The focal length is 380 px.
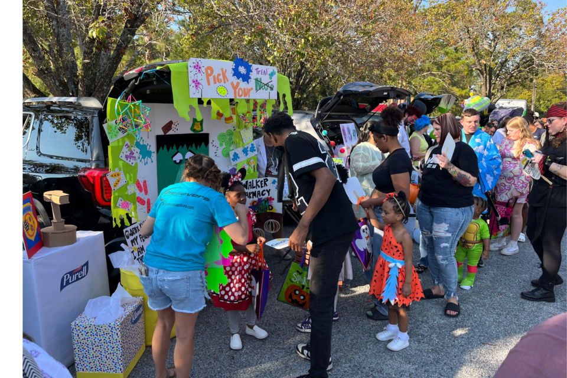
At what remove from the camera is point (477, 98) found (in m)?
5.50

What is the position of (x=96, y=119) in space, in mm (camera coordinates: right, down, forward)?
(-1786, -669, 3586)

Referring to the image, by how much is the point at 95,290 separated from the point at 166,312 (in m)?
0.96

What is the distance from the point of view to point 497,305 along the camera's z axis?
12.8 feet

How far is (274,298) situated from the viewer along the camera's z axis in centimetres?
400

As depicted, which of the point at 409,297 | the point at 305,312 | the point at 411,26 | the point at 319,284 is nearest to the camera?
the point at 319,284

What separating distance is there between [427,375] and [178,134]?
133 inches

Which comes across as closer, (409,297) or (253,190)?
(409,297)

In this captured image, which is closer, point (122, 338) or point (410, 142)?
point (122, 338)

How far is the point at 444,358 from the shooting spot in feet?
9.86

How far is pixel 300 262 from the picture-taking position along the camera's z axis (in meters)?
3.33

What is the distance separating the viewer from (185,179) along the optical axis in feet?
8.41

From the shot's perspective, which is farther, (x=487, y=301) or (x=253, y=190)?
(x=253, y=190)

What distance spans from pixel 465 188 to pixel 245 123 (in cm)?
278

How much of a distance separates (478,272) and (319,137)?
2.79m

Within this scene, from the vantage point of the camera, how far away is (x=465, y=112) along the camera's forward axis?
15.6 ft

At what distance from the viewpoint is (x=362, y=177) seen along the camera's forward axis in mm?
4305

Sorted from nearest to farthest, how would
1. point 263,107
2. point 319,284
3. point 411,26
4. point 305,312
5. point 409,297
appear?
point 319,284, point 409,297, point 305,312, point 263,107, point 411,26

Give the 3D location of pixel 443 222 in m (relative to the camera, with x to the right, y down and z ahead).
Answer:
(1.52, 0.32, 3.55)

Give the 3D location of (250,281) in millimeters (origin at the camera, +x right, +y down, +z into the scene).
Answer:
(-276, 765, 3107)

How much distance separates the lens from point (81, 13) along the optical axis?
7160 millimetres

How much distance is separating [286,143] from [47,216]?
8.48 ft

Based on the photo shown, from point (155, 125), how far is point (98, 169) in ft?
2.60
